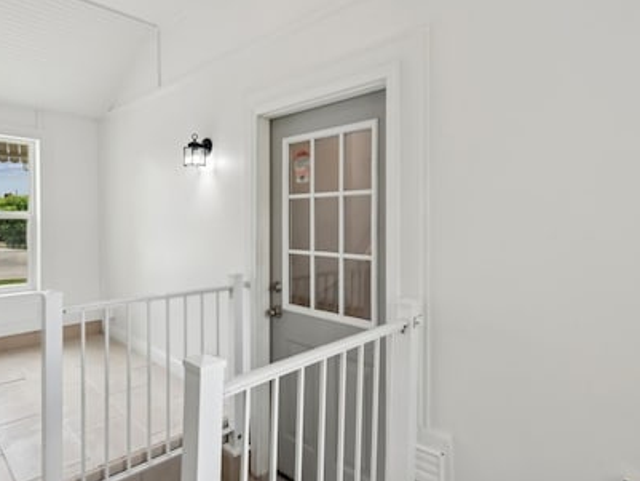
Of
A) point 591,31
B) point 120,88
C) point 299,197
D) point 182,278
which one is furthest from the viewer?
point 120,88

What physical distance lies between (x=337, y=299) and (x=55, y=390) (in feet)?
4.56

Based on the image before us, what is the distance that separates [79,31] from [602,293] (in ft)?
12.0

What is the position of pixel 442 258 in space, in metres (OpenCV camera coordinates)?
(0.49, 0.07, 1.82)

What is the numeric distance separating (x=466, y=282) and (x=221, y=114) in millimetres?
1857

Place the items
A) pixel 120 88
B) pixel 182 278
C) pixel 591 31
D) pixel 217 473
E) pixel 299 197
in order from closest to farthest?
1. pixel 217 473
2. pixel 591 31
3. pixel 299 197
4. pixel 182 278
5. pixel 120 88

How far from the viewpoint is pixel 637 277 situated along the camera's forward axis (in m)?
1.47

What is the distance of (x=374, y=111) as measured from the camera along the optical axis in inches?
81.2

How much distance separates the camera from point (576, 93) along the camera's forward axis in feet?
5.00

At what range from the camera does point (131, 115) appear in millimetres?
3618

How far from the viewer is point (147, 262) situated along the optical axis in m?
3.50

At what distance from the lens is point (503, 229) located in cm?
169

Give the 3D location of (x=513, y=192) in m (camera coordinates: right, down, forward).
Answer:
(0.70, -0.18, 1.66)

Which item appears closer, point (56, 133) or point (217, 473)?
point (217, 473)

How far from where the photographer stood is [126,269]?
380 cm

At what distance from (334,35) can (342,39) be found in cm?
6

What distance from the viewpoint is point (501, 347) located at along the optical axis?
172 centimetres

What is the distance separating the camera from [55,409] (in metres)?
1.70

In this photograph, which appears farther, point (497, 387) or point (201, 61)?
point (201, 61)

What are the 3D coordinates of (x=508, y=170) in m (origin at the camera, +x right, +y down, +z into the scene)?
(0.68, -0.27, 1.66)

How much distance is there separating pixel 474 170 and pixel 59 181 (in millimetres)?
3883

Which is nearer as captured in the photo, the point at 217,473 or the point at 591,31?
the point at 217,473

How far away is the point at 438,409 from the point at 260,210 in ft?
4.48
